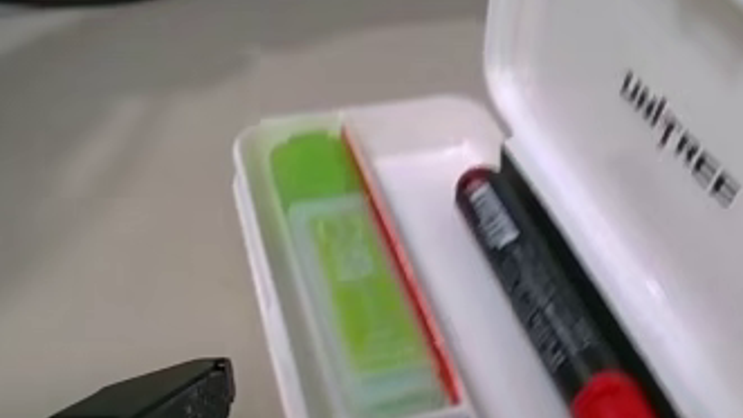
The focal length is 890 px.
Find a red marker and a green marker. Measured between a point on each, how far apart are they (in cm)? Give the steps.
Red marker: pixel (573, 326), depth: about 20.7 cm
Green marker: pixel (349, 273), depth: about 22.5 cm
Gap across the image: about 5.6 cm
Depth gap = 22.5 - 20.7 = 1.8 cm
Distance = sqrt(gap across the image^2 + depth gap^2) = sqrt(5.6^2 + 1.8^2) = 5.9 cm
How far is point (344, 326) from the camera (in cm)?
21.2
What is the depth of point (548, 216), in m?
0.236
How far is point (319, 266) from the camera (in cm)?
22.8
